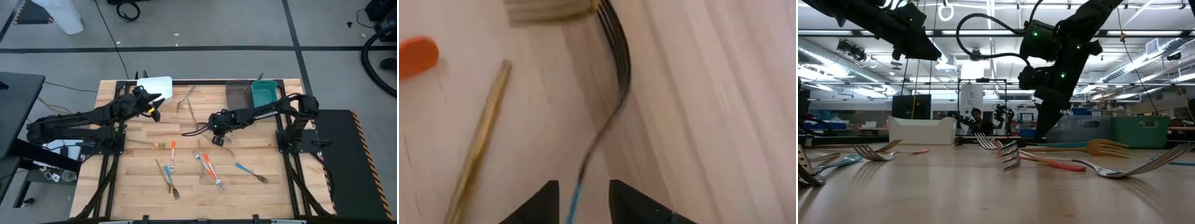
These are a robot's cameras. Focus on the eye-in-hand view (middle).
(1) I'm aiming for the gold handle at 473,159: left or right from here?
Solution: Left
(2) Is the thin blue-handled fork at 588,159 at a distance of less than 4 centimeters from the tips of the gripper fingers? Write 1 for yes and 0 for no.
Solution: 1
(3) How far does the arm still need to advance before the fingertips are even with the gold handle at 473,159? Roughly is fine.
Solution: 2 centimeters
